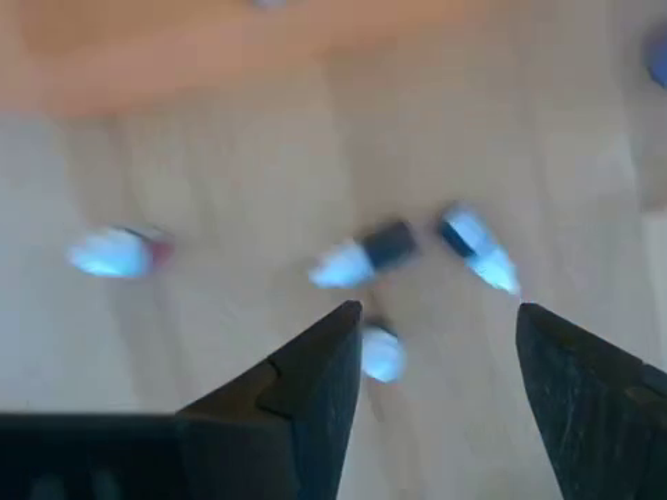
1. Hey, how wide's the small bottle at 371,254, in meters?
0.019 meters, roughly.
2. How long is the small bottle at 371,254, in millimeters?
My estimate is 49 millimeters.
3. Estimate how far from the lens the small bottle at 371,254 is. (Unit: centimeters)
19.8 centimeters, roughly.
